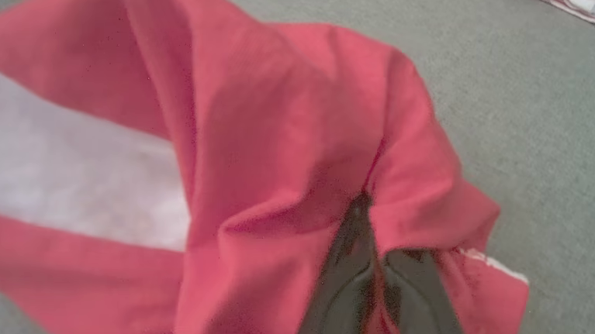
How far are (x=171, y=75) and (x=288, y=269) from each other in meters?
0.05

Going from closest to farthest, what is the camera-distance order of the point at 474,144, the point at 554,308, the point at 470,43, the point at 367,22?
the point at 554,308 → the point at 474,144 → the point at 470,43 → the point at 367,22

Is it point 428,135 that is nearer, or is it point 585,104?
point 428,135

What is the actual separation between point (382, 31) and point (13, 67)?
20.3 cm

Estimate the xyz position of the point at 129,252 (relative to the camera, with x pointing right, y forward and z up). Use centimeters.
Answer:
(-4.3, 10.8, -2.2)

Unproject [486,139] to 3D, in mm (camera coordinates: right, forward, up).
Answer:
(95, 179, 14)

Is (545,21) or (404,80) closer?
(404,80)

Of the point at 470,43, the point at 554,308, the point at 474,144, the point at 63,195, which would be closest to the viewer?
the point at 63,195

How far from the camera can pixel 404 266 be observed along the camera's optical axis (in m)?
0.07

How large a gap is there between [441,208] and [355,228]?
2.2 cm

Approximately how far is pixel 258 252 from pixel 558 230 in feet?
0.44

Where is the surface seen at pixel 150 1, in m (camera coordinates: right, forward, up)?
(-0.030, 0.088, 0.035)

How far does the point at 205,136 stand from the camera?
0.09 metres

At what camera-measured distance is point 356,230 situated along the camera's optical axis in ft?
0.29

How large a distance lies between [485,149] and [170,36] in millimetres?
148

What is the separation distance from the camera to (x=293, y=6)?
0.28 meters

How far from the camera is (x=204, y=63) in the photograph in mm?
84

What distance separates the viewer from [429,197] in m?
0.09

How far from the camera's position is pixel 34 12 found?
8.9 centimetres

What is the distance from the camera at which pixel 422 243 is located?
8.3 cm

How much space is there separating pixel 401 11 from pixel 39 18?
0.23m

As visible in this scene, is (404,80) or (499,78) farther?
(499,78)

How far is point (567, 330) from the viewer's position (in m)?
0.12
